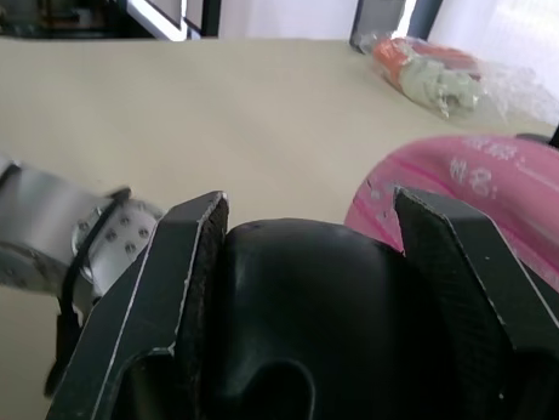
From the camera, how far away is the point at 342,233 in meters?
0.09

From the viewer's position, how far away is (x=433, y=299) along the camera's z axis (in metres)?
0.08

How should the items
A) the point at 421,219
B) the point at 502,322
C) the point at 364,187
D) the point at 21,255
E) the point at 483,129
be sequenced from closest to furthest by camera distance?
the point at 502,322, the point at 421,219, the point at 21,255, the point at 364,187, the point at 483,129

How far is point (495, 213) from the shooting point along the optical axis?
259 millimetres

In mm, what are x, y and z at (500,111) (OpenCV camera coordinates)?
(309, -138, 658)

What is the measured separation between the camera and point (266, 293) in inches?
2.89

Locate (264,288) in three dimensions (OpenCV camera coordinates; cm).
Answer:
(-0.2, 1.2, 7.4)

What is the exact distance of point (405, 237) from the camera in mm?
93

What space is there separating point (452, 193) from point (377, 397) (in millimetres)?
231

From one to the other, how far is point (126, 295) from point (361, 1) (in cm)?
89.6

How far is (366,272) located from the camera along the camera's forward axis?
0.08 m

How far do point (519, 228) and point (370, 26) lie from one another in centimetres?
71.1

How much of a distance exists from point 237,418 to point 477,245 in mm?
41

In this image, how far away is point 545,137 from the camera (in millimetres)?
663

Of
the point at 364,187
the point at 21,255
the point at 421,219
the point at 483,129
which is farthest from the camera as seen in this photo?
the point at 483,129

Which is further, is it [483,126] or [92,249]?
[483,126]

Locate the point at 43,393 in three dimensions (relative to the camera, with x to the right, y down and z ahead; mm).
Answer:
(-135, 105, 272)

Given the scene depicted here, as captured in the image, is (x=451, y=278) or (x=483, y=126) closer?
(x=451, y=278)

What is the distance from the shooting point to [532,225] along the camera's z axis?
0.24 meters

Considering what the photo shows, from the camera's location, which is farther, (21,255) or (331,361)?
(21,255)

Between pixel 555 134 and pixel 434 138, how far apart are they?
0.43 metres

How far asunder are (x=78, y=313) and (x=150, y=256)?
0.21 meters

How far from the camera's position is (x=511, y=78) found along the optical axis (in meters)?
0.67
